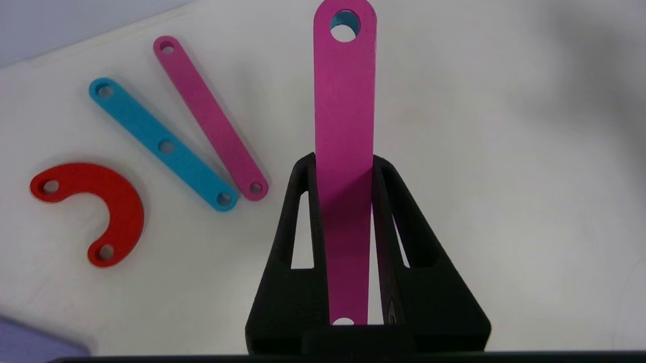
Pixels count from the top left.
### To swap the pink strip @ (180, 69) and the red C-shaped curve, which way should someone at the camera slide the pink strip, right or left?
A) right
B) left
B) left

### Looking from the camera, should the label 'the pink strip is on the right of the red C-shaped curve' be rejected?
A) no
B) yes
A) no

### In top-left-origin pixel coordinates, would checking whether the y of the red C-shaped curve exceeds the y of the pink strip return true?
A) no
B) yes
B) yes

